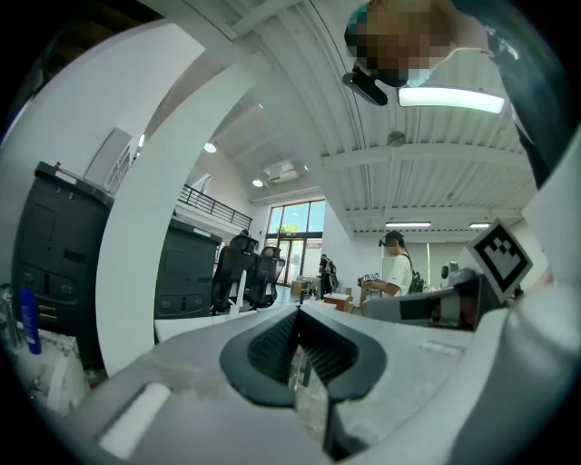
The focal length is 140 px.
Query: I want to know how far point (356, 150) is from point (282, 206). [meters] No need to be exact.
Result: 5.74 meters.
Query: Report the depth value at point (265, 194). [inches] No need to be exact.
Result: 282 inches.
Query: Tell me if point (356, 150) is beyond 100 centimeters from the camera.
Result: Yes.
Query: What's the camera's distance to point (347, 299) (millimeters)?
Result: 2313 millimeters.
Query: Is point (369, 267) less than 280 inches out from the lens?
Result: Yes.
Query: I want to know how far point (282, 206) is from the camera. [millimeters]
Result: 7192 millimeters.
